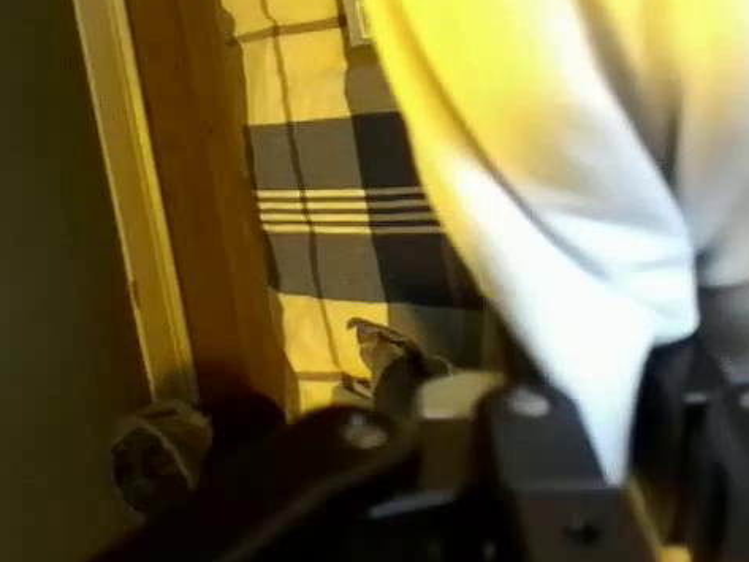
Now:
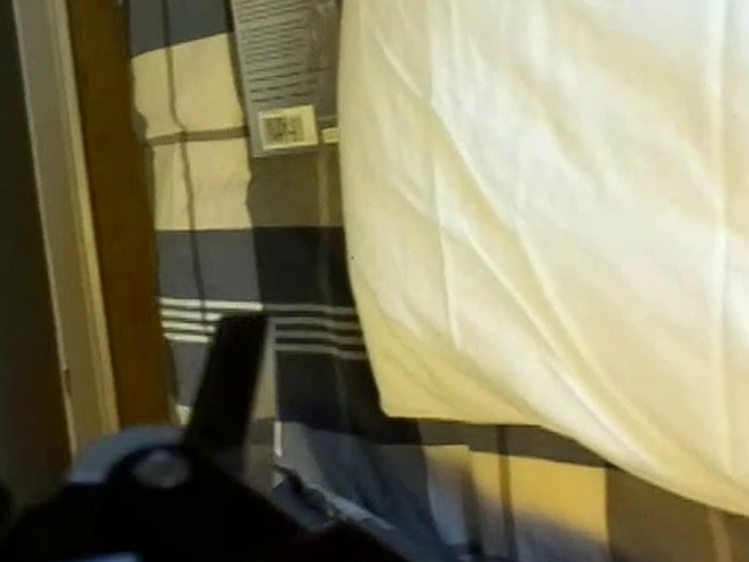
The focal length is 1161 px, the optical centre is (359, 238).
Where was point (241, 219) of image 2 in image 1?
[339, 108]
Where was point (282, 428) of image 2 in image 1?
[389, 307]
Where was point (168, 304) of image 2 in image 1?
[266, 197]
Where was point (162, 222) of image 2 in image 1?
[256, 117]
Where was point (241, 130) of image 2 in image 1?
[337, 20]
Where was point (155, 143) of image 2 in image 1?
[245, 40]
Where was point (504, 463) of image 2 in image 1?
hidden
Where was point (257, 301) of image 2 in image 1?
[359, 188]
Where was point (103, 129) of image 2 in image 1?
[154, 42]
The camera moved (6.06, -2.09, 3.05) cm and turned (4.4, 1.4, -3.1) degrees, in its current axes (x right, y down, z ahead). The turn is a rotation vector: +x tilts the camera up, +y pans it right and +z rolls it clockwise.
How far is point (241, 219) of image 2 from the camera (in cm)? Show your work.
In image 1: (339, 108)
Lens distortion: small
Corrected for the turn = (339, 108) rotated by (-4.4, -1.4, 3.1) degrees = (315, 196)
Disparity in x = 315 - 241 = 74 px
Pixels from centre = 315 - 359 = -44 px
Depth = (focal length * move right - pixels from centre * move ahead) / disparity = (1161 * 6.06 - (-44) * 3.05) / 74 = (7035.66 - (-134.2)) / 74 = 7169.86 / 74 = 96.9 cm
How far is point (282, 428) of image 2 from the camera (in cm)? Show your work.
In image 1: (389, 307)
Lens distortion: small
Corrected for the turn = (389, 307) rotated by (-4.4, -1.4, 3.1) degrees = (355, 398)
Disparity in x = 355 - 282 = 73 px
Pixels from centre = 355 - 359 = -4 px
Depth = (focal length * move right - pixels from centre * move ahead) / disparity = (1161 * 6.06 - (-4) * 3.05) / 73 = (7035.66 - (-12.2)) / 73 = 7047.86 / 73 = 96.5 cm
